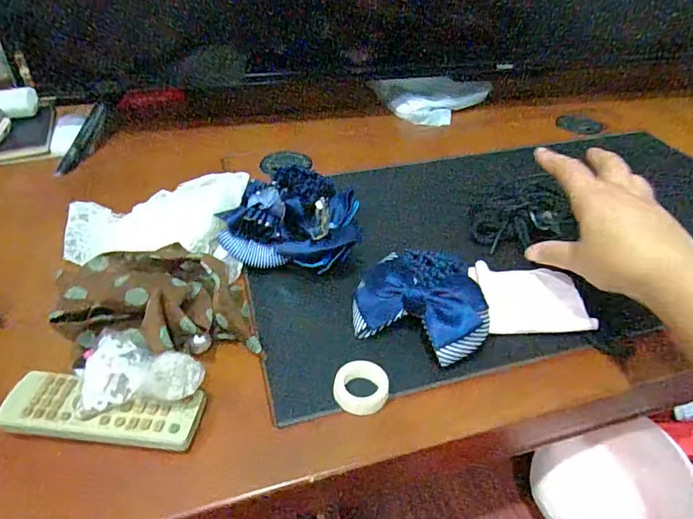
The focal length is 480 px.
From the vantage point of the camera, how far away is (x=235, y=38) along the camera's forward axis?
0.733 metres

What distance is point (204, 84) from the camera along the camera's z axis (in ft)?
2.333

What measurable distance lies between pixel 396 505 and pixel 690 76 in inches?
33.44

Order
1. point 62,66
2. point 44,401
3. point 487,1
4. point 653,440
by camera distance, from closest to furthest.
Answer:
point 44,401 → point 653,440 → point 62,66 → point 487,1

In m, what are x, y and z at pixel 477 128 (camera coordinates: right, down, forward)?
(0.186, -0.186, 0.684)

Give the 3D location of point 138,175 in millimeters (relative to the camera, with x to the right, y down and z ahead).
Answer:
(-283, -114, 660)

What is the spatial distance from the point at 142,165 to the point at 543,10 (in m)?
0.739

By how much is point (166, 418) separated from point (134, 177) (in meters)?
0.450

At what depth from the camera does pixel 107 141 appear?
0.642m

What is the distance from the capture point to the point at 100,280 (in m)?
0.369

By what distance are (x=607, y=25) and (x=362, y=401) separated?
2.821 feet

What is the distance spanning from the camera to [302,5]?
776mm

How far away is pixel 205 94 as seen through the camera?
71.6 cm

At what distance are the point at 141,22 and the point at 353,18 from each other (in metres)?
0.351

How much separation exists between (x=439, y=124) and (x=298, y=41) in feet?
0.958

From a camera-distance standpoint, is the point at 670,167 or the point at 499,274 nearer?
the point at 499,274

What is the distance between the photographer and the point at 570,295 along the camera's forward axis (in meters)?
0.398

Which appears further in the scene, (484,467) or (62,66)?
(62,66)

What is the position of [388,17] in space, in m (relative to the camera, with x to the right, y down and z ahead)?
(0.074, -0.430, 0.858)

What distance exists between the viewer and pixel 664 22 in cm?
80.7

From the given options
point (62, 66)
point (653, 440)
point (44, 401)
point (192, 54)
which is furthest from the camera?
point (192, 54)

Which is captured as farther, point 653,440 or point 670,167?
point 670,167

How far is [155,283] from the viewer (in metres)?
0.345
